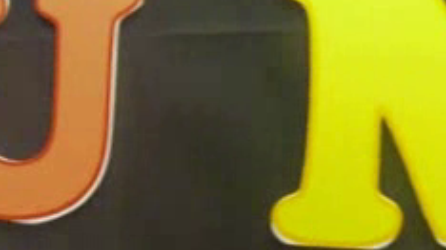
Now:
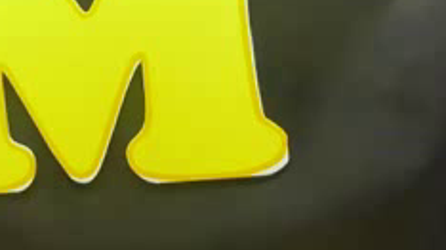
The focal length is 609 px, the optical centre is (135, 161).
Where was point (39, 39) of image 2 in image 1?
[428, 84]
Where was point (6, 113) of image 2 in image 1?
[379, 162]
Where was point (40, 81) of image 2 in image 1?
[424, 131]
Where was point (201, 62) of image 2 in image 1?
out of view
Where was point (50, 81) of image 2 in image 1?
[435, 132]
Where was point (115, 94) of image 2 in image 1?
out of view
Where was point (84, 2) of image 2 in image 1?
out of view
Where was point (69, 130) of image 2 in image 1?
out of view
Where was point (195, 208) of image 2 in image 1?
out of view
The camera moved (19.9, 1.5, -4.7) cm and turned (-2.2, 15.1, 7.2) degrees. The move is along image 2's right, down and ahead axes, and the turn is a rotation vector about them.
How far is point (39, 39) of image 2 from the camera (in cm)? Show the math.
In image 1: (428, 84)
Lens distortion: too large to triangulate
Estimated depth: about 56.1 cm
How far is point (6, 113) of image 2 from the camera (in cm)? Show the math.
In image 1: (379, 162)
Lens distortion: too large to triangulate
Estimated depth: about 57.6 cm
